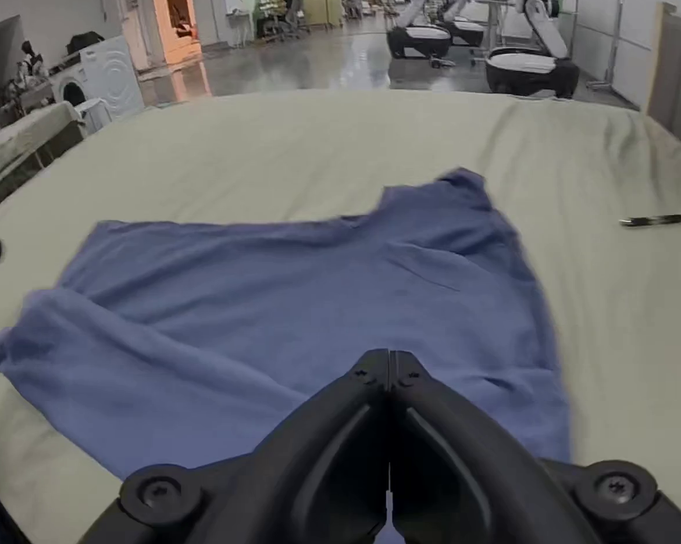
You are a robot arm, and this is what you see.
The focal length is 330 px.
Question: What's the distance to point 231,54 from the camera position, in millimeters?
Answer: It's about 5065mm away.

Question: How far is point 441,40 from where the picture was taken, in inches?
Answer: Estimated at 112.2in.

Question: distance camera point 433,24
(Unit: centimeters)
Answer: Around 338.8cm.

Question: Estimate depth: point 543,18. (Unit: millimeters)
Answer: About 1505mm from the camera.

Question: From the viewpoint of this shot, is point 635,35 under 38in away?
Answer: No

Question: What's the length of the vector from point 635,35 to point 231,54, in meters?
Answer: Estimated: 6.186m.

